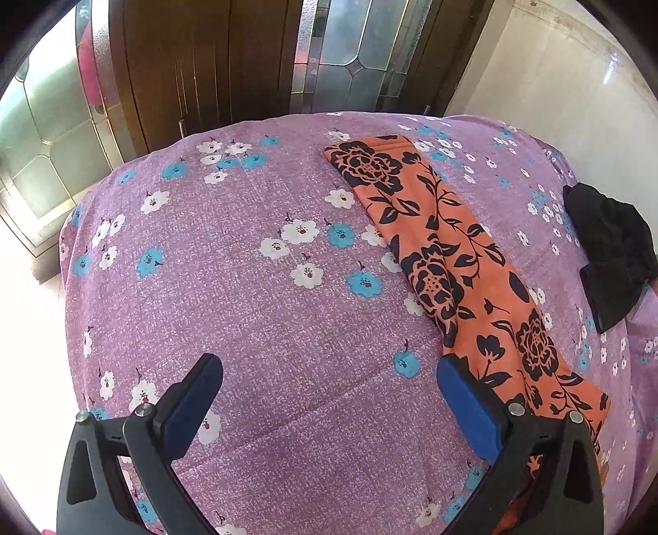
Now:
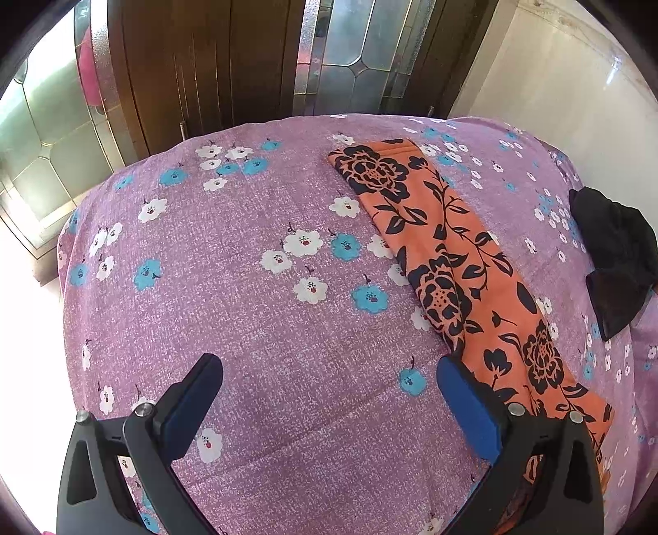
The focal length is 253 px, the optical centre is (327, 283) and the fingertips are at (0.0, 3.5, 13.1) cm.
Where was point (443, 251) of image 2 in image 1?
[435, 240]
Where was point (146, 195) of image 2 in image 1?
[148, 188]
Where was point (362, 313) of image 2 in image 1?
[357, 297]
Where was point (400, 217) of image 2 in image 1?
[393, 208]
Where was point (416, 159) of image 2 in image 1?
[410, 155]
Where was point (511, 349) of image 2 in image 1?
[504, 335]
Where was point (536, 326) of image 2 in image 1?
[529, 315]
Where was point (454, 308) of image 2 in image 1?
[446, 294]
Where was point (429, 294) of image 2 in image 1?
[421, 279]
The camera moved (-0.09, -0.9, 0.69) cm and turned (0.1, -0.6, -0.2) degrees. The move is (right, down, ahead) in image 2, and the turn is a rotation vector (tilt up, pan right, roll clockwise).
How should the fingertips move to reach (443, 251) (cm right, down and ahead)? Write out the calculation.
Match in image 1: (435, 240)
Lens distortion: too large to triangulate
Estimated depth: about 18.0 cm
Right of the camera: about 8.9 cm
Down from the camera: about -2.5 cm
From the fingertips = (right, down, depth) - fingertips = (8.9, -2.5, 18.0) - (0.0, 3.5, 13.1) = (8.9, -6.0, 4.9) cm
Between the fingers? no
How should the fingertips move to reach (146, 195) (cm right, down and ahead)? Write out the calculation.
Match in image 1: (148, 188)
Lens distortion: too large to triangulate
Estimated depth: about 16.8 cm
Right of the camera: about -15.7 cm
Down from the camera: about -7.6 cm
From the fingertips = (right, down, depth) - fingertips = (-15.7, -7.6, 16.8) - (0.0, 3.5, 13.1) = (-15.7, -11.1, 3.7) cm
Between the fingers? no
